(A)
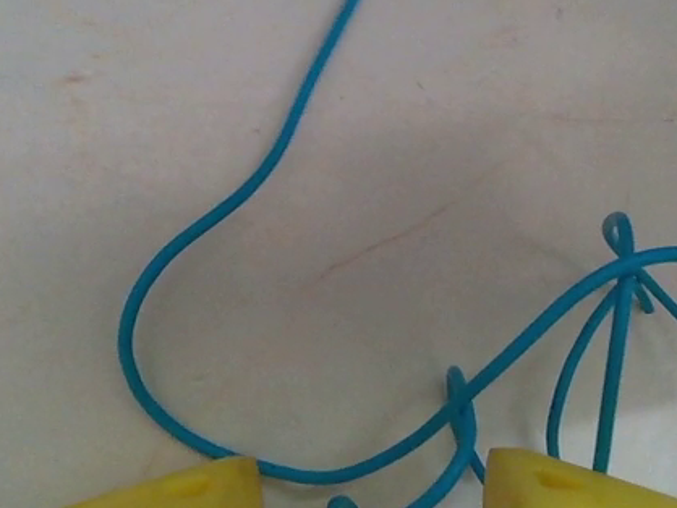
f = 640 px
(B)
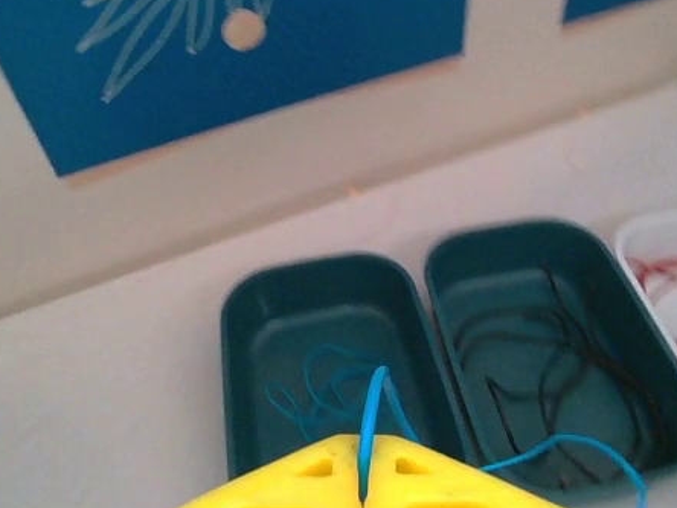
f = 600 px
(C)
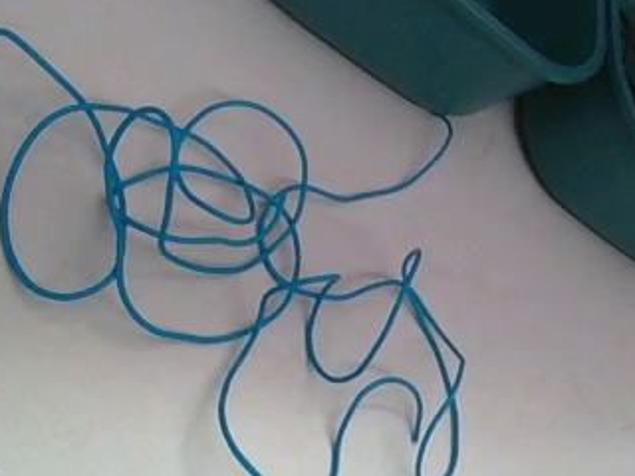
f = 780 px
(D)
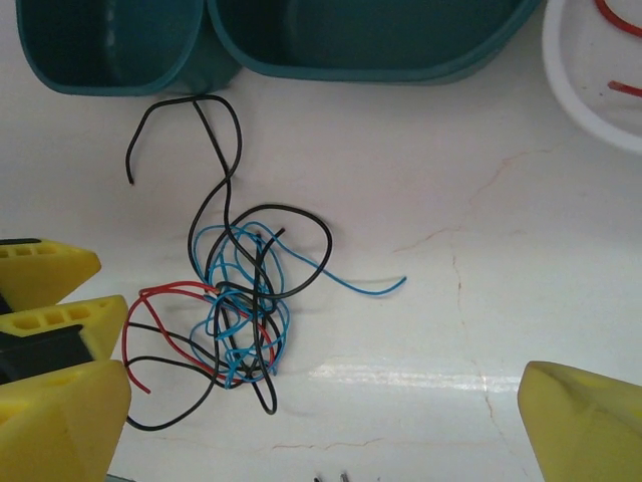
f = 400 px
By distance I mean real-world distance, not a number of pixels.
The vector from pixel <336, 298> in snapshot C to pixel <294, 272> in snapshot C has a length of 0.7 inches.
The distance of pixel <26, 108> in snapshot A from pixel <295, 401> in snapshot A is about 2.2 inches.
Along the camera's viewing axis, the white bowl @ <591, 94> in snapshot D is 7.7 inches out.
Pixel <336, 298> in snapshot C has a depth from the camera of 10.5 inches.
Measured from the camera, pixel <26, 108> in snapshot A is 3.4 inches away.
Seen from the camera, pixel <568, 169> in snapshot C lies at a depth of 14.0 inches.
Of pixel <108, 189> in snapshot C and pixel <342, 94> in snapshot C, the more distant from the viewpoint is pixel <342, 94> in snapshot C.
